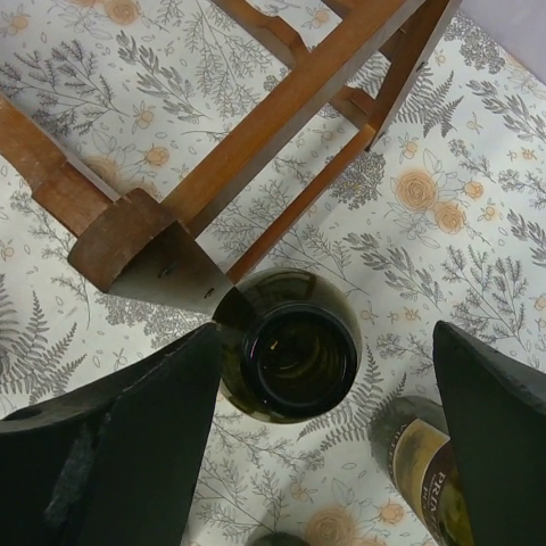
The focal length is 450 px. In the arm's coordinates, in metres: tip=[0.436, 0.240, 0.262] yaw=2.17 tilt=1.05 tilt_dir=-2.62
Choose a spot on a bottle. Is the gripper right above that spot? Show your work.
Bottle: at (410, 432)
Spot straight below the gripper: (291, 348)
Gap right in the image ~ 0.076 m
Gap up in the image ~ -0.058 m
Image right, in the arm's axes = (cos(yaw), sin(yaw)) = (cos(2.17), sin(2.17)) = (-0.564, 0.826)
Image up, in the arm's axes = (-sin(yaw), cos(yaw)) = (-0.826, -0.564)
Move = gap right * image right + gap up * image up = 0.076 * (-0.564, 0.826) + (-0.058) * (-0.826, -0.564) = (0.005, 0.095) m
New position = tip + move = (0.436, 0.240) + (0.005, 0.095) = (0.441, 0.335) m
Distance to move = sqrt(0.005**2 + 0.095**2) = 0.095 m
Lined up (within 0.02 m)? 0.095 >= 0.02, so no
